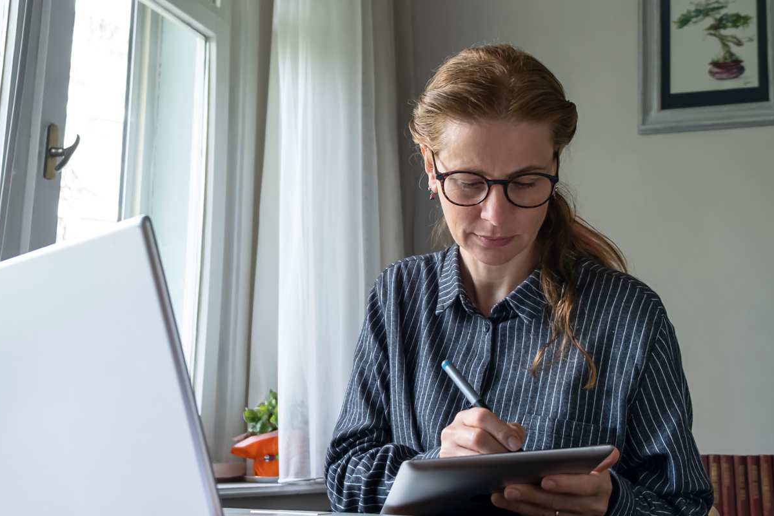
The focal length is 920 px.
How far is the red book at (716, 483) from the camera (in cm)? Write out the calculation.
Endpoints: (711, 454), (725, 515)
Physical size ≈ 15.8 cm
Size in the image = √((725 − 711)² + (515 − 454)²) = 63 px
Depth = focal length × physical size / size in the image = 920 × 15.8 / 63 = 230.7 cm
